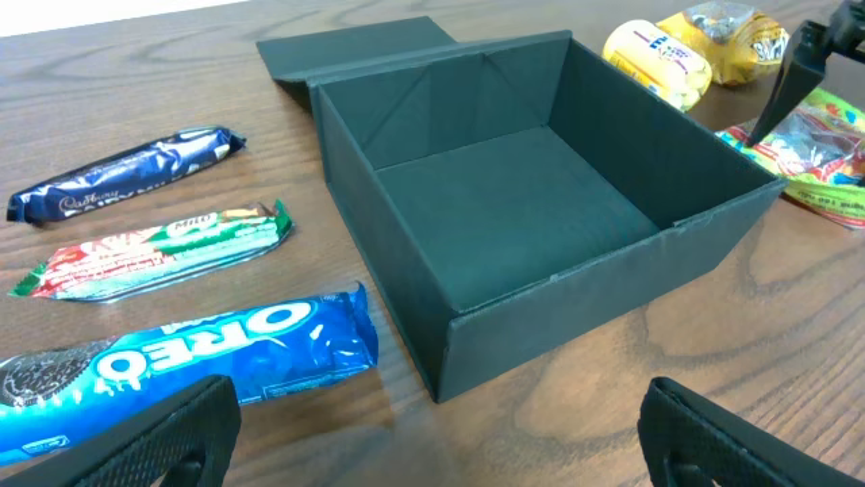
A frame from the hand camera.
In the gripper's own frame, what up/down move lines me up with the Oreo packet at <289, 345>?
Down by 2.2 inches
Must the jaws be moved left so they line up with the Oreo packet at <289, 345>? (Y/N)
Y
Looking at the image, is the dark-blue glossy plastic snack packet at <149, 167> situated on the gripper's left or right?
Left
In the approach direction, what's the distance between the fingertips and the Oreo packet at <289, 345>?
3.4 inches
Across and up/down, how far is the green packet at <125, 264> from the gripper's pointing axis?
Left by 6.6 inches / down by 1.6 inches
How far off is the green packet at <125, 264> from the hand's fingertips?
8.7 inches
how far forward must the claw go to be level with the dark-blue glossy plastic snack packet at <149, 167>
8.4 inches
